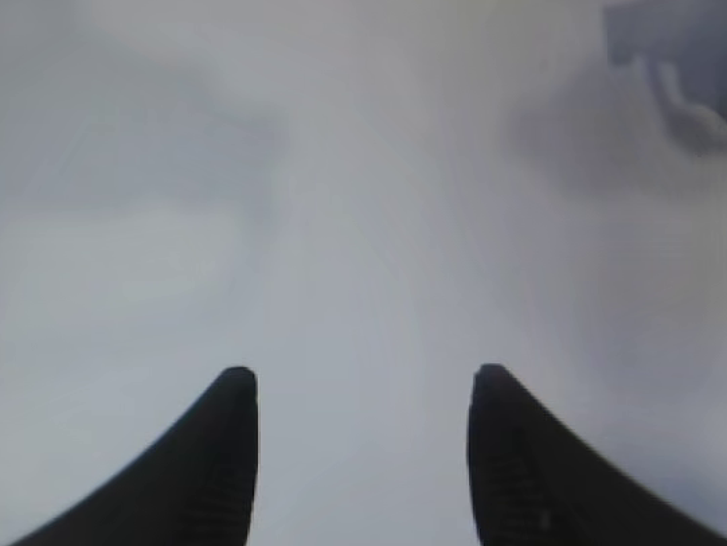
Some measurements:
1. What depth would a depth sensor at the camera report for the spot at (x=230, y=237)?
The spot at (x=230, y=237) sits about 31.8 centimetres away.
2. The spot at (x=327, y=428) and the spot at (x=182, y=486): which of them is farther from the lens?
Looks like the spot at (x=327, y=428).
3. How far away does the spot at (x=480, y=252) sit from the point where this was shot?
32.6 centimetres, roughly.
4. Need depth of the spot at (x=493, y=15) from the camera.
It's about 31.7 centimetres away.
5. How far into the scene is the spot at (x=543, y=374), counting from the camera?
Estimated at 33.2 centimetres.
6. Is the spot at (x=186, y=149) more distant from the camera than 40 centimetres? Write 1 for yes and 0 for no.
0
